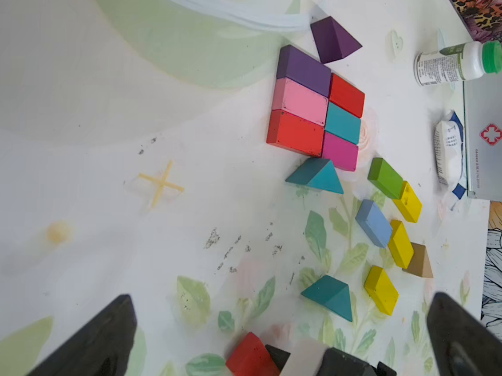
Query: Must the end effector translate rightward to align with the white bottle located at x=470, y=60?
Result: Yes.
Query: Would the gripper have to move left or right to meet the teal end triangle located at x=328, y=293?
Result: Right.
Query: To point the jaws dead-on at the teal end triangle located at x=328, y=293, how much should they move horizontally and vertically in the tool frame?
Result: 1.7 inches right; 6.8 inches down.
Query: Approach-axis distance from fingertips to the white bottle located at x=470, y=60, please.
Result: About 13.9 inches.
